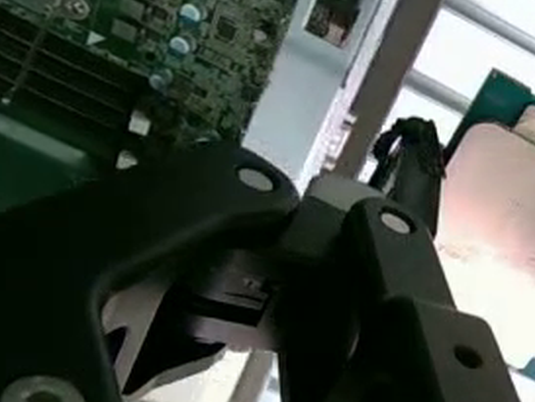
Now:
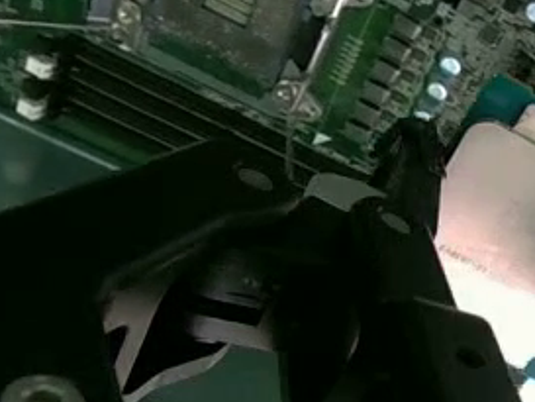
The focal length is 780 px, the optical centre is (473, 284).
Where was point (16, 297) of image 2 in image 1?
on the gripper
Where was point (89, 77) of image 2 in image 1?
out of view
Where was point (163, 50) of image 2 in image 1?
out of view
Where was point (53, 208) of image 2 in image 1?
on the gripper
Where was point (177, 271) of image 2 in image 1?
on the gripper
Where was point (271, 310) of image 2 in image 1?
on the gripper
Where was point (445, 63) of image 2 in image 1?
out of view
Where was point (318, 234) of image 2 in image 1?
on the gripper
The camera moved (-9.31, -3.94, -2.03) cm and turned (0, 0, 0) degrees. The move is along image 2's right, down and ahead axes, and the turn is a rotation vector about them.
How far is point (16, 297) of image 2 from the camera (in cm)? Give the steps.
In image 1: it moves with the camera, so can't triangulate
Estimated depth: about 7.1 cm
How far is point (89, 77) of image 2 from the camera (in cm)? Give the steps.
In image 1: out of view, so can't triangulate
Estimated depth: about 33.3 cm
